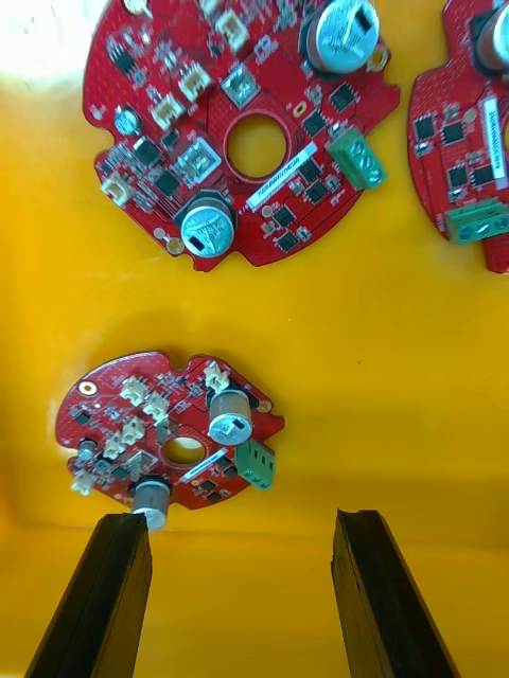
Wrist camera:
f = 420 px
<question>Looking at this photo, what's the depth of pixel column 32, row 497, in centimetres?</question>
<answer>About 20.8 cm</answer>
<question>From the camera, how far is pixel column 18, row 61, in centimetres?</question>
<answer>About 13.0 cm</answer>
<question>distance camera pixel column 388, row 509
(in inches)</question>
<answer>About 7.9 in</answer>
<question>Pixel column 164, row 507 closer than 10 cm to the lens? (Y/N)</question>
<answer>N</answer>
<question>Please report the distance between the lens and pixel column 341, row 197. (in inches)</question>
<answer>About 5.5 in</answer>
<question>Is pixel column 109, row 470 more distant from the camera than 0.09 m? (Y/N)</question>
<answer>Y</answer>
